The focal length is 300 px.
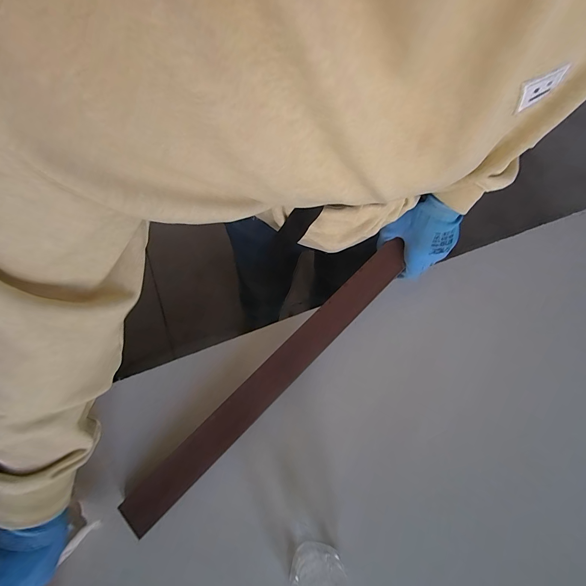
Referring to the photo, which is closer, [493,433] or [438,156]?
[438,156]

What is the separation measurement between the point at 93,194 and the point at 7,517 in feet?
1.02

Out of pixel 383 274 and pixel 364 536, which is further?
pixel 364 536

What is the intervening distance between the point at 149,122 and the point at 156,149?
1.7 centimetres

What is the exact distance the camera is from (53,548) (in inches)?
11.68

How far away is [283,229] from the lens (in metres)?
0.41

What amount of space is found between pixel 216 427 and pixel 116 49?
0.40 metres

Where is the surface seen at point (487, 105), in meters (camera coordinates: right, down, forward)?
(0.123, -0.119, 0.189)

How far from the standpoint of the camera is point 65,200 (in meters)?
0.18

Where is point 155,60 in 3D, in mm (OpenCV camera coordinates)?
(-64, -108, 139)

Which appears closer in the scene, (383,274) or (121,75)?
(121,75)

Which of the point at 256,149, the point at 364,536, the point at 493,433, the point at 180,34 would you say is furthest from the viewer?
the point at 493,433

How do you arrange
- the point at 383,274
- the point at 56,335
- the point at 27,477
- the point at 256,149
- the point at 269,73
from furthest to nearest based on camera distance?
the point at 383,274 > the point at 27,477 > the point at 56,335 > the point at 256,149 > the point at 269,73

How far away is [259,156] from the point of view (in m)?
0.20

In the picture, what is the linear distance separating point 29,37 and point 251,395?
38.5cm

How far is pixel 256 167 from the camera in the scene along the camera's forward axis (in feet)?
0.67

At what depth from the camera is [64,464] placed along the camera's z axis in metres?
0.28

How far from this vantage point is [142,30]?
12.9 cm

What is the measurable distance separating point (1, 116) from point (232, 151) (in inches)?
4.21

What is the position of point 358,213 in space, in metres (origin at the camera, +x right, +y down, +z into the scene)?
(0.084, -0.102, 0.383)

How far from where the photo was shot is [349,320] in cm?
43.8

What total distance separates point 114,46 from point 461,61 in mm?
186

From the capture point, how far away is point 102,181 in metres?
0.18
